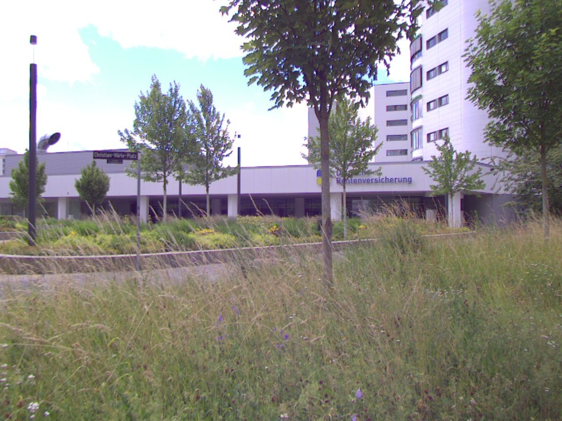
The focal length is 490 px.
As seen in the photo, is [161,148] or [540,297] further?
[161,148]

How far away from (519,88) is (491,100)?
132 centimetres

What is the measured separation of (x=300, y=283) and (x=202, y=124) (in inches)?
665

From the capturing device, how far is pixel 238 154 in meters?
30.5

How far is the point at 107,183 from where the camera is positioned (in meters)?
41.2

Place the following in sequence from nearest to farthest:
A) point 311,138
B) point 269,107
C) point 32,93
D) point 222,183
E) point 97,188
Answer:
point 269,107 → point 32,93 → point 311,138 → point 97,188 → point 222,183

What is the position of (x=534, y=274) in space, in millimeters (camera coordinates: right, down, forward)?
(3615, 882, 7345)

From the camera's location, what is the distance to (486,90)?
41.4 feet

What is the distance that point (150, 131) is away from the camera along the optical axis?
62.2 ft

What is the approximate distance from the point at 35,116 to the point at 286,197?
42.6 m

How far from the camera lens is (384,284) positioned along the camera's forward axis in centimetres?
665

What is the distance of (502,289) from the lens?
248 inches

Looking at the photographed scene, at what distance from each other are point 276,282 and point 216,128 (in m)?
16.8

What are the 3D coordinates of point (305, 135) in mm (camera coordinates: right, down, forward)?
(1037, -3194, 21755)

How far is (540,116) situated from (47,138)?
6377 cm

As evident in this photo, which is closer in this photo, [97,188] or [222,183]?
[97,188]

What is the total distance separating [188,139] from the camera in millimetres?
20136

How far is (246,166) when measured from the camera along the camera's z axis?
45.3m

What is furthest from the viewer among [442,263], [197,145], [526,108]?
[197,145]

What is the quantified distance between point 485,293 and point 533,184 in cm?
1508

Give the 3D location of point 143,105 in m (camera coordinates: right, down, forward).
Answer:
(-5.88, -4.30, 20.25)

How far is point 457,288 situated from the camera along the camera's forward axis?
6268 mm

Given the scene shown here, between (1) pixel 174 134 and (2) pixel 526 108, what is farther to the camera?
(1) pixel 174 134
